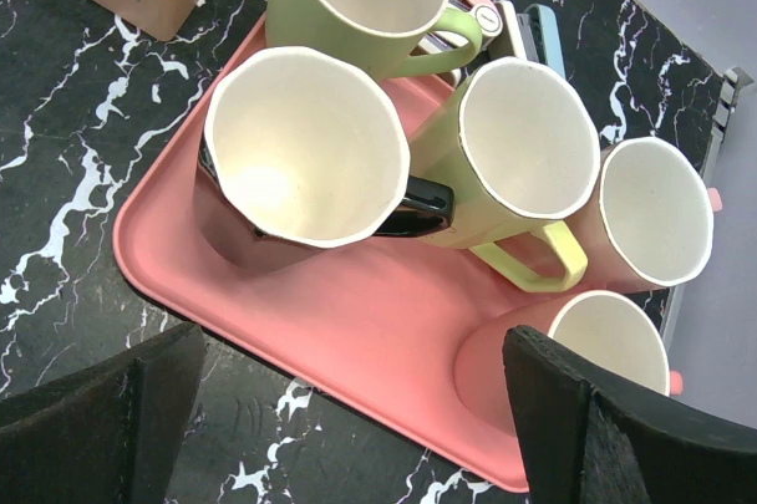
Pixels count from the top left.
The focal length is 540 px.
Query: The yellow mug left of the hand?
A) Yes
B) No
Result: B
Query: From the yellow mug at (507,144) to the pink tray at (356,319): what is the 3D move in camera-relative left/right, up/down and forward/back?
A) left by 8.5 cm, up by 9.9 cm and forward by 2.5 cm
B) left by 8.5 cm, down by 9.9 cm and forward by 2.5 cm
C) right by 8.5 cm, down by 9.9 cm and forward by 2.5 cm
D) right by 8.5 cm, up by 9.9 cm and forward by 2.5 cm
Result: B
